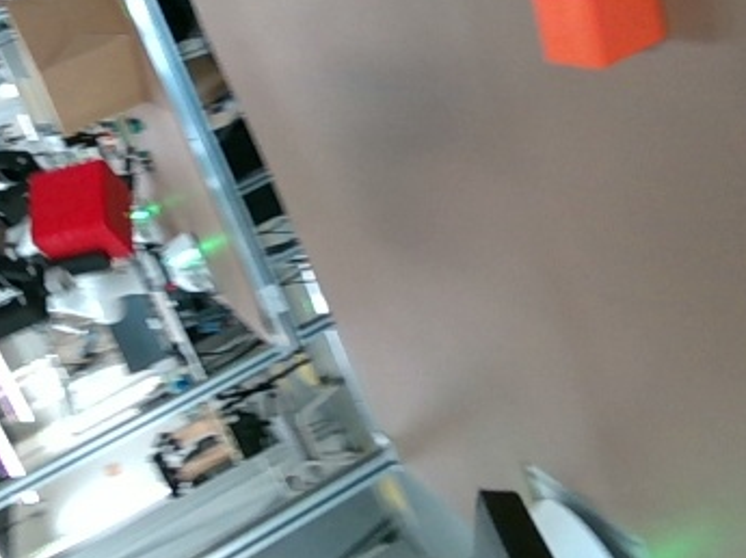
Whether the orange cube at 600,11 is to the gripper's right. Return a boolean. true
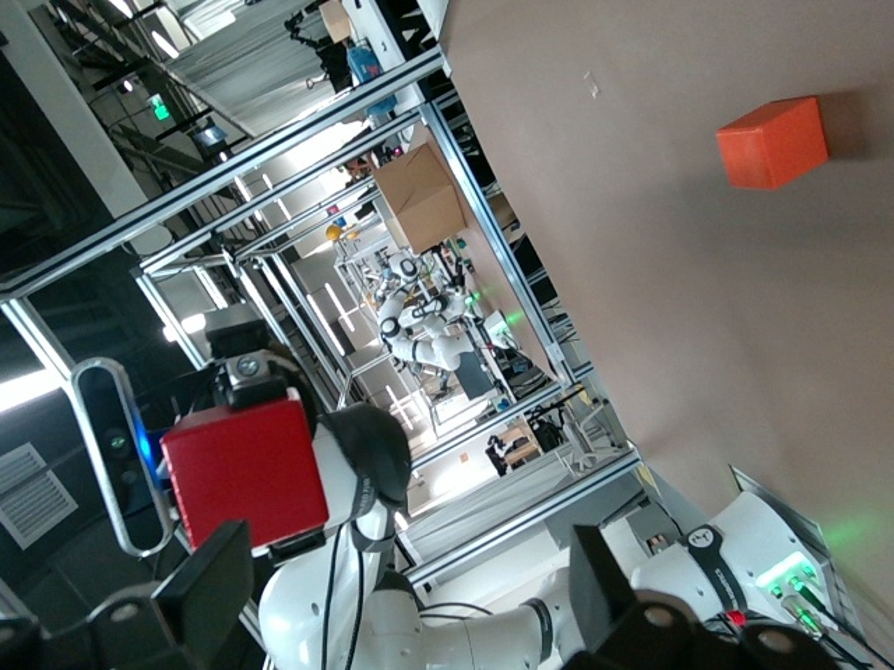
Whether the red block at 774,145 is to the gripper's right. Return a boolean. true
